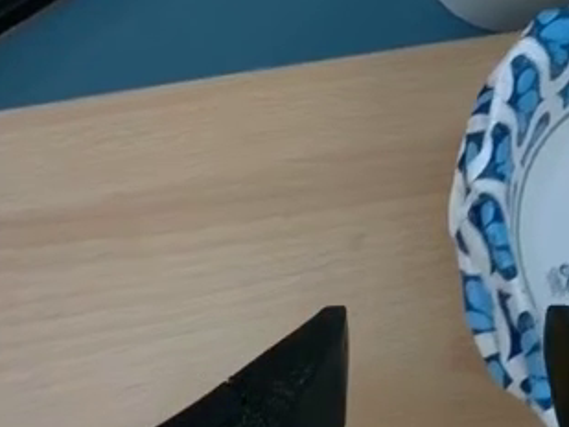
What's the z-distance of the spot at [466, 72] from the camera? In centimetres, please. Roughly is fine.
26 centimetres.
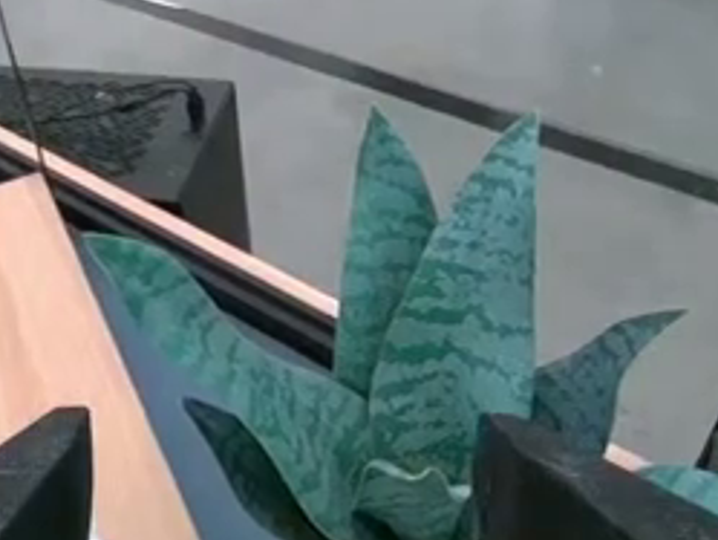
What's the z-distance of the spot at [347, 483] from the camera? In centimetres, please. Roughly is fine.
30 centimetres.
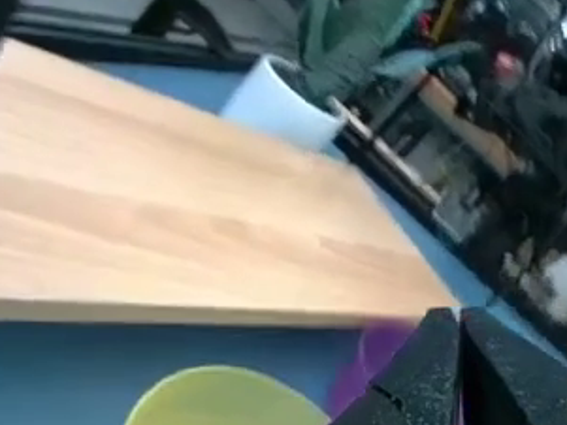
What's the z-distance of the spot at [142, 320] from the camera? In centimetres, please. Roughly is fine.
28 centimetres.
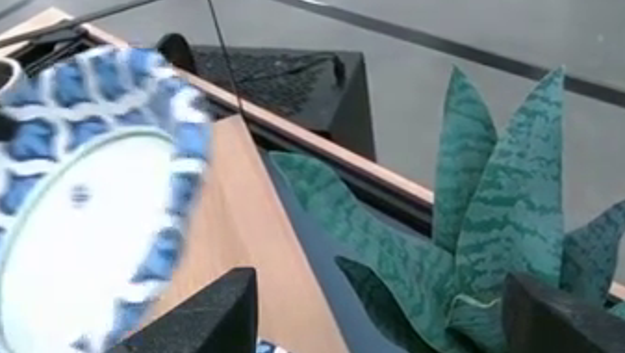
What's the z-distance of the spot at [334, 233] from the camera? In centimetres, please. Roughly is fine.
28 centimetres.
